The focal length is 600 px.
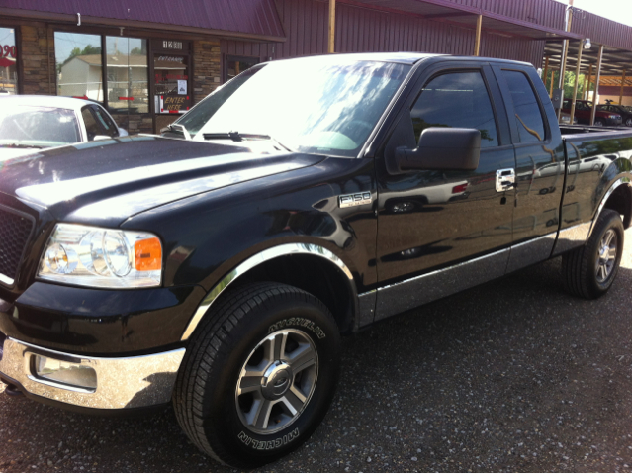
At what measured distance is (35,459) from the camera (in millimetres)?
2690

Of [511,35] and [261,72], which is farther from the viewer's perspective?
[511,35]

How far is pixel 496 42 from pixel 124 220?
2405 centimetres

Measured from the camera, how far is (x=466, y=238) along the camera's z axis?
3544 mm

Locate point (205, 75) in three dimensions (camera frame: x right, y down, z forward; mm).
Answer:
(-2713, -3948, 14584)

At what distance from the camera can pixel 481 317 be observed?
4.70 metres

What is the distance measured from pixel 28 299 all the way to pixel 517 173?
293 centimetres

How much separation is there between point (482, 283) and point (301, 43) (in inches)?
523

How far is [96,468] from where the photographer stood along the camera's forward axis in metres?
2.64

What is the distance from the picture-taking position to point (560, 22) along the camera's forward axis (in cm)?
2590

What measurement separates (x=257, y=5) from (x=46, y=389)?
13313 mm

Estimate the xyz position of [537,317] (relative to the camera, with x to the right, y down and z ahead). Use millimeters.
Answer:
(1774, 642, 4771)

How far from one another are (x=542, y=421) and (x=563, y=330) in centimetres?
151

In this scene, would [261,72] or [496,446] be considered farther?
[261,72]

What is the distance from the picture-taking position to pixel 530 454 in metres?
2.87

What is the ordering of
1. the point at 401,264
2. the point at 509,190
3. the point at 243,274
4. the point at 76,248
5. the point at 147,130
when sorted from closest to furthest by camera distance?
the point at 76,248 < the point at 243,274 < the point at 401,264 < the point at 509,190 < the point at 147,130

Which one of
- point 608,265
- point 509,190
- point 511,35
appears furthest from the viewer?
point 511,35

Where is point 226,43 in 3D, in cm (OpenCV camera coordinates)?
(-220, -478, 1469)

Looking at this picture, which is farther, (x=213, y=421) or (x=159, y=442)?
(x=159, y=442)

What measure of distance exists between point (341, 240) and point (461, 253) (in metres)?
1.05

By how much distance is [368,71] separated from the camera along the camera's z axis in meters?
3.39

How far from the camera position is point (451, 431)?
9.99 ft

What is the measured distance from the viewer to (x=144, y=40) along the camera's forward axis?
44.4 ft
